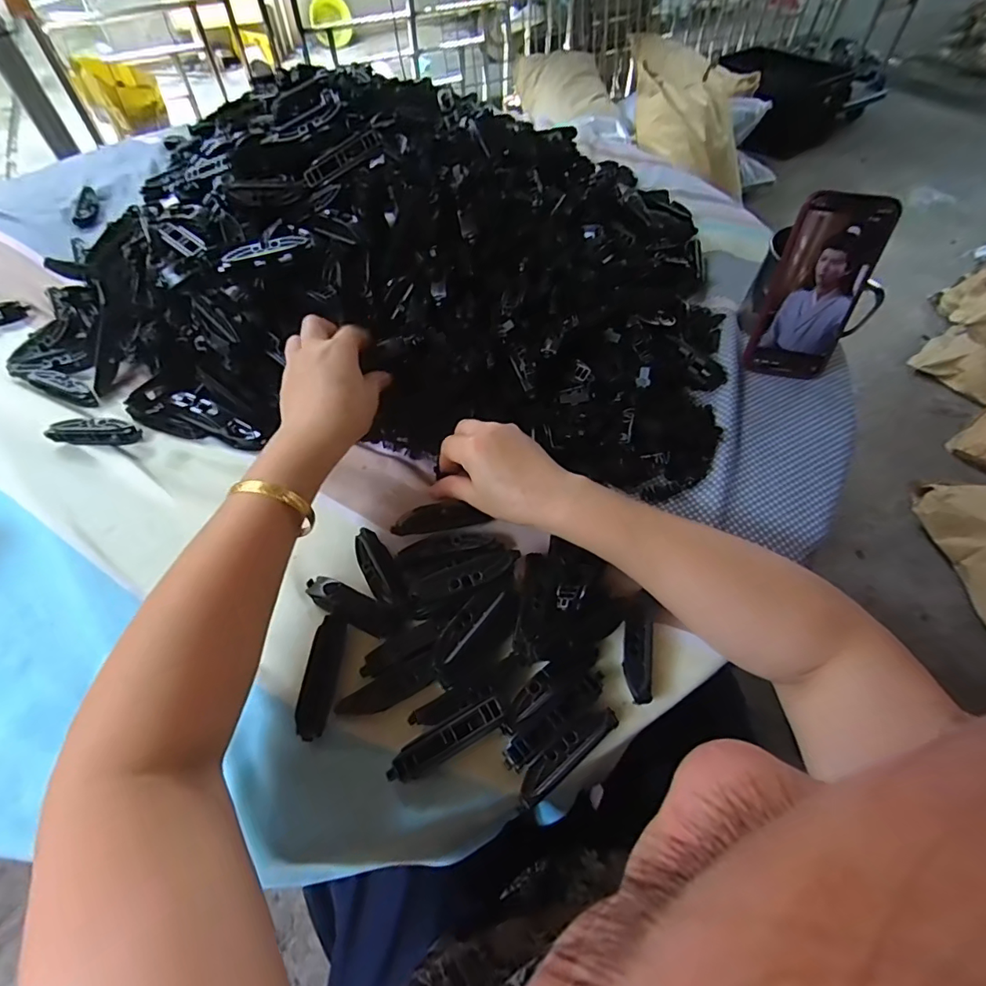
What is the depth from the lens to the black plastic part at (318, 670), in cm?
33.1
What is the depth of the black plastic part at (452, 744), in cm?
30.4
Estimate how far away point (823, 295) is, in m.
0.45
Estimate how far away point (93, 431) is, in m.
0.43
